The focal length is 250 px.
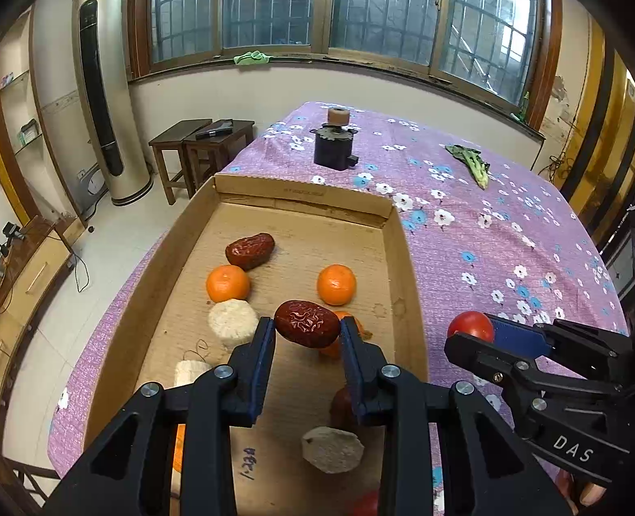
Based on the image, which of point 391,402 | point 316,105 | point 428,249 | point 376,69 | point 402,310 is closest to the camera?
point 391,402

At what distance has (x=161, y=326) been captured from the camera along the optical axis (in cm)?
16.6

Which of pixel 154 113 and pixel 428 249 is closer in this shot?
pixel 428 249

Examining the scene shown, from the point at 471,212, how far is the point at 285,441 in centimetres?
35.6

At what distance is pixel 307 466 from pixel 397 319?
0.443 ft

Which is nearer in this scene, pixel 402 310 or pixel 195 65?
pixel 402 310

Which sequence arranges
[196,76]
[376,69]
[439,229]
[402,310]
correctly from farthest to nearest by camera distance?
[196,76] > [376,69] > [439,229] > [402,310]

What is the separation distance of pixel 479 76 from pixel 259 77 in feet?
4.290

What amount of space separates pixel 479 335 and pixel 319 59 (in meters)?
1.369

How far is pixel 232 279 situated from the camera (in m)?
0.177

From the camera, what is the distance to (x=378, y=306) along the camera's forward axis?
212 mm

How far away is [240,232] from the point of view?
0.245m

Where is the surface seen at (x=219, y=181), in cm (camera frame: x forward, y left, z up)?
(25.1, 10.7, 8.4)

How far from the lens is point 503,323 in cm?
12.1

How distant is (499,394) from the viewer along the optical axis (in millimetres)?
157

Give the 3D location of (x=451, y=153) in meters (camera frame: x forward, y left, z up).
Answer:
(0.498, -0.320, 0.246)

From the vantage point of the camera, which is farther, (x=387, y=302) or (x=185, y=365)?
(x=387, y=302)

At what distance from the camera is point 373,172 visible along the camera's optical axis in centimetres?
36.4

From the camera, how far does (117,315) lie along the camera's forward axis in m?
0.168

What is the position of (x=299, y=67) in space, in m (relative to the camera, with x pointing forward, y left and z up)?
(1.033, 0.083, 0.999)

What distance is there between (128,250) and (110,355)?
1.424m

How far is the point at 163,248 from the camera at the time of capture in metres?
0.179

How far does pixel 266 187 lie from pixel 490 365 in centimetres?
24.9
